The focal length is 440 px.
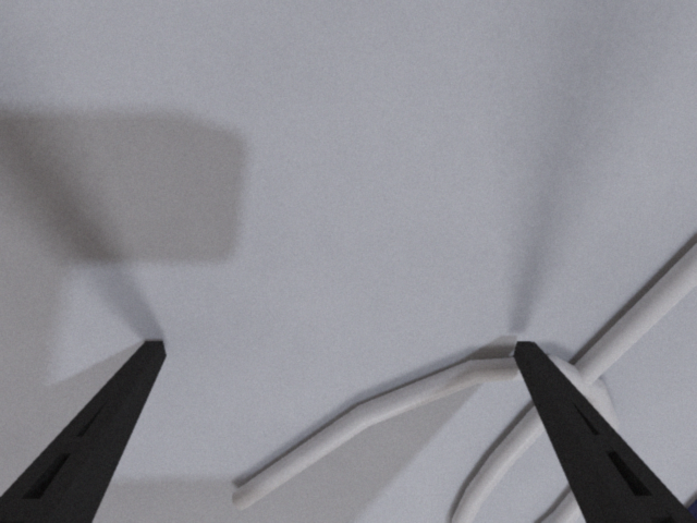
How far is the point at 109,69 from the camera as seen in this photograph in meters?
0.074

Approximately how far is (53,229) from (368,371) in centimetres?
7.4

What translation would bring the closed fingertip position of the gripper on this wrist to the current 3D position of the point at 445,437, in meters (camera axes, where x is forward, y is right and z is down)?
(0.020, 0.028, 0.028)

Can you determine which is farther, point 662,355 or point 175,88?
point 662,355

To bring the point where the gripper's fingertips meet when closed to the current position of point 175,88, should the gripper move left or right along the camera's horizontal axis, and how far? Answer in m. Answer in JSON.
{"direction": "left", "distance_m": 0.028}

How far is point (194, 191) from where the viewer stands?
8.4 cm

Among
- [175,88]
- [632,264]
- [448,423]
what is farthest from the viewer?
[448,423]

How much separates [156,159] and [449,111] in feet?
0.180

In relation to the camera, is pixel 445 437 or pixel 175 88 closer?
pixel 175 88

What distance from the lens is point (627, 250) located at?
0.095 metres

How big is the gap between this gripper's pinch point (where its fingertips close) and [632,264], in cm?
6.7

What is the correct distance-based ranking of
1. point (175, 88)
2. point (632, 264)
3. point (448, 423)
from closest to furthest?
point (175, 88) → point (632, 264) → point (448, 423)

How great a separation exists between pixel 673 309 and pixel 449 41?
8.2 cm

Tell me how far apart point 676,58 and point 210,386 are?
0.117 metres

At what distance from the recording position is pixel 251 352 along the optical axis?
10.3 cm

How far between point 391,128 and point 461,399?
0.072 metres

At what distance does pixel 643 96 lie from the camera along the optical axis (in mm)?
80

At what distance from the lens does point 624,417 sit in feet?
0.392

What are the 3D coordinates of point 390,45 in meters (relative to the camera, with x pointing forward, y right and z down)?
(0.074, 0.007, -0.037)

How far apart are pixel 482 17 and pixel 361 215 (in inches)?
1.58

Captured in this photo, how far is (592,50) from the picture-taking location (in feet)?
0.249

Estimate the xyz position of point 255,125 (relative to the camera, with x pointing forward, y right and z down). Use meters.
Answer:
(0.079, -0.017, -0.025)

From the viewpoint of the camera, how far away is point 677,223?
93mm

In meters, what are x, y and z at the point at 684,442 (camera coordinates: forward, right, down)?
(0.125, 0.096, 0.052)

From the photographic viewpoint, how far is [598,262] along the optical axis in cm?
9.6

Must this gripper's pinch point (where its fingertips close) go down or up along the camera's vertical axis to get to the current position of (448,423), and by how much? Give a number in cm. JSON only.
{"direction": "down", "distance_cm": 2.3}
